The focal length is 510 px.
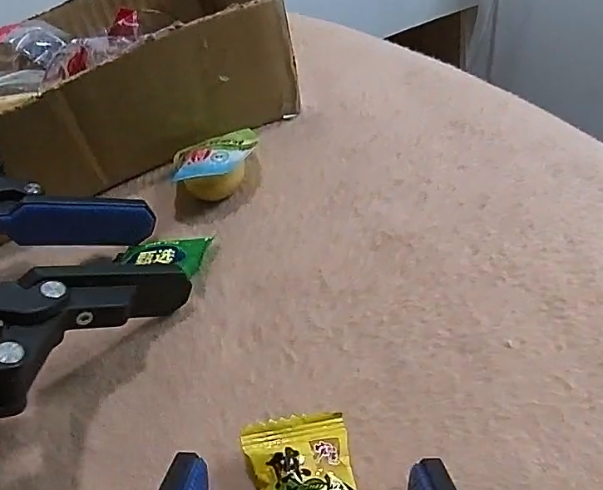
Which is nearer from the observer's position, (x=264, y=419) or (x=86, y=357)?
(x=264, y=419)

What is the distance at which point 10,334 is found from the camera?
114 mm

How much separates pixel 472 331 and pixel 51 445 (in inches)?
5.36

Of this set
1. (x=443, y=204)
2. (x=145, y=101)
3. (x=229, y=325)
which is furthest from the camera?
(x=145, y=101)

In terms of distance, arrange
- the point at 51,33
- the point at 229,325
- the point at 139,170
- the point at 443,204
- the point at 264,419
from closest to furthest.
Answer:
the point at 264,419, the point at 229,325, the point at 443,204, the point at 139,170, the point at 51,33

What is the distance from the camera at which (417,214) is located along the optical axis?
0.184 m

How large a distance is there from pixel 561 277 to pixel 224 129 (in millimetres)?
159

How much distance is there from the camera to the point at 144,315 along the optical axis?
0.161 meters

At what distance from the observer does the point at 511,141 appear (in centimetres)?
20.8

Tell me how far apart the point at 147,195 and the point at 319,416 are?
5.37 inches

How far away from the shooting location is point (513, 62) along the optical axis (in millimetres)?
681

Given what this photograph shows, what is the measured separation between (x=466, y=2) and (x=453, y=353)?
0.672m

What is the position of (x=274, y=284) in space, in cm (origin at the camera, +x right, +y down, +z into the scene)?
(-0.9, 1.3, 17.1)

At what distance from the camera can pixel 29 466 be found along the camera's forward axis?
13.5 centimetres

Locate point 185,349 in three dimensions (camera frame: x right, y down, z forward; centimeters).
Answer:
(-3.7, 3.3, 15.9)

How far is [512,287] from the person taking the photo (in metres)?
0.155

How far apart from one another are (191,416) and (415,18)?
62.1 centimetres

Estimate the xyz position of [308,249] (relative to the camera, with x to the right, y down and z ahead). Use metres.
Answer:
(0.003, 0.002, 0.180)

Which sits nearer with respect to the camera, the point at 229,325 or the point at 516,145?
the point at 229,325

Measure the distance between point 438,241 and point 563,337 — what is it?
0.178ft

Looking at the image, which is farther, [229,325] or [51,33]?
[51,33]

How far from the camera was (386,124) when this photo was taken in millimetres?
227

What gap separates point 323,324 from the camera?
0.516 feet
